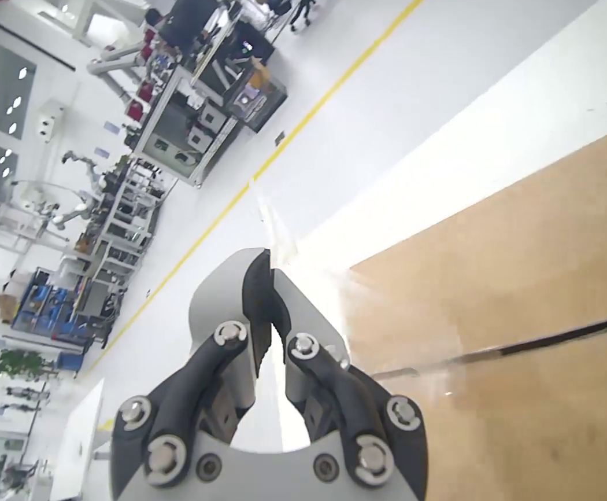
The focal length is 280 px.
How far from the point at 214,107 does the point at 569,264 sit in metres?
3.41

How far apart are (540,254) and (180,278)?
9.871 feet

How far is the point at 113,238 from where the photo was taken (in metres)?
4.22

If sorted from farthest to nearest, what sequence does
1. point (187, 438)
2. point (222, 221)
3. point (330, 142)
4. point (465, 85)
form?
point (222, 221), point (330, 142), point (465, 85), point (187, 438)

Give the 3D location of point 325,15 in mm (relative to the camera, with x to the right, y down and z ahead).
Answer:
(210, -2264, 2764)

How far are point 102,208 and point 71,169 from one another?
157.6cm

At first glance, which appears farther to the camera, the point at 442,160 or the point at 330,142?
the point at 330,142

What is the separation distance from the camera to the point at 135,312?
3.57 metres

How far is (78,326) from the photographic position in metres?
4.36

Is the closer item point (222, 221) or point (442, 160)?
point (442, 160)

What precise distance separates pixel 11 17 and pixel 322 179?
6.10 m

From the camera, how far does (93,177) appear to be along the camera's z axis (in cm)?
433.9

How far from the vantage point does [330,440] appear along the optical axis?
62 millimetres

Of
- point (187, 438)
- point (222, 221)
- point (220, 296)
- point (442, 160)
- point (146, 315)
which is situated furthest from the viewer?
point (146, 315)

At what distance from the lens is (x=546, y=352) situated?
17.6cm

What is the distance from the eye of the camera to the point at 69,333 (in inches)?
173.27

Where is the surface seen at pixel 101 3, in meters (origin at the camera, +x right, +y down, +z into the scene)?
(-3.196, -3.994, 4.024)

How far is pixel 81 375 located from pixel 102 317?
4.815 ft

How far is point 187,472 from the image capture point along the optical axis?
0.168 ft

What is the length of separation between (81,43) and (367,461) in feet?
21.44

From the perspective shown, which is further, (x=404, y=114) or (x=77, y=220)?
(x=77, y=220)

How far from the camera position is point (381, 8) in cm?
204.6

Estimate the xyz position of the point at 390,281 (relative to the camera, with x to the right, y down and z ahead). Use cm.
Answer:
(8.2, 2.9, 26.9)
